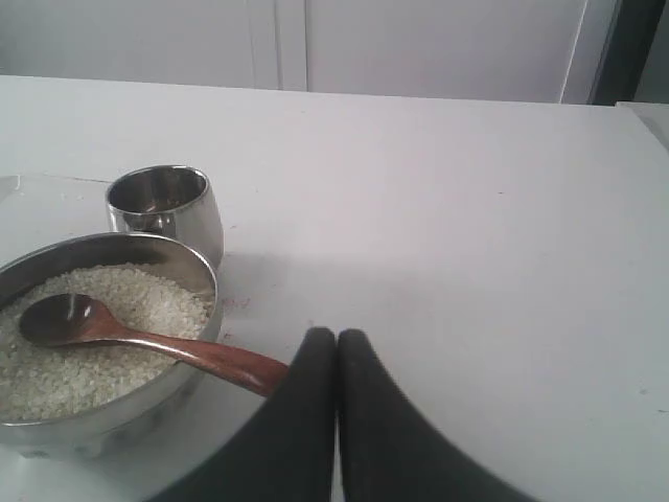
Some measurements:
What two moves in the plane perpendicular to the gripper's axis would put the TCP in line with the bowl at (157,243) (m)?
You'd move 0.108 m left and 0.051 m down.

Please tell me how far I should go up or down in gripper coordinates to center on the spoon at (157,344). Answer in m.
Move 0.061 m down.

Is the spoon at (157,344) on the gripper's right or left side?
My answer: left.

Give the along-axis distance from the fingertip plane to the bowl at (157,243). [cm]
20.3 cm.

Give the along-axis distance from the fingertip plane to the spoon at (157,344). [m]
Roughly 0.104 m ahead of the tips.

